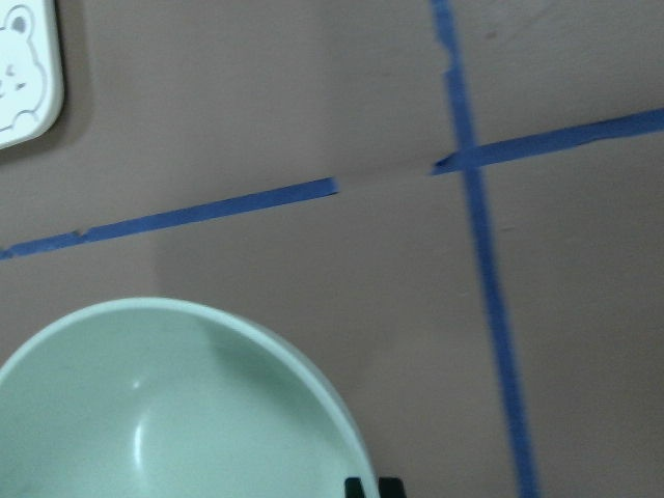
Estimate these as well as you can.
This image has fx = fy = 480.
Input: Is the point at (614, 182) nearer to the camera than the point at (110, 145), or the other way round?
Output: The point at (614, 182)
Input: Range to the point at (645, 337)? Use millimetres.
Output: Approximately 215 millimetres
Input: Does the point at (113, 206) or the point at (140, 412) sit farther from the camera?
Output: The point at (113, 206)
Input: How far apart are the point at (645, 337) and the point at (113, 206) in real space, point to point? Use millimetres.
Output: Approximately 318 millimetres
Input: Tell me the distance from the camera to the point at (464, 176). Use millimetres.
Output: Approximately 242 millimetres
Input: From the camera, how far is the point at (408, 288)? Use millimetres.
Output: Approximately 254 millimetres
